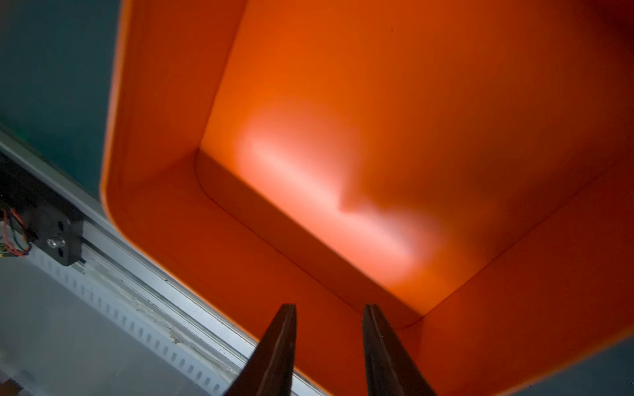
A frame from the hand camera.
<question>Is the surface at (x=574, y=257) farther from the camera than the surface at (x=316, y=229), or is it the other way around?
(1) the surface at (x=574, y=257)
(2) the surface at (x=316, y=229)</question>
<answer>2</answer>
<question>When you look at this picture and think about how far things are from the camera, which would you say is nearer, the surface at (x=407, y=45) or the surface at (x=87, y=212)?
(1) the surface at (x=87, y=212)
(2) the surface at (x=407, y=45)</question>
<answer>2</answer>
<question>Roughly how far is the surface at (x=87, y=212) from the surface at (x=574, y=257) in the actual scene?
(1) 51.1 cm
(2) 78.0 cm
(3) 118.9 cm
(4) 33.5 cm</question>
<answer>4</answer>
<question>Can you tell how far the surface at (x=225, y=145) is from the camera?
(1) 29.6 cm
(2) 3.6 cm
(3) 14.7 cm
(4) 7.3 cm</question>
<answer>3</answer>
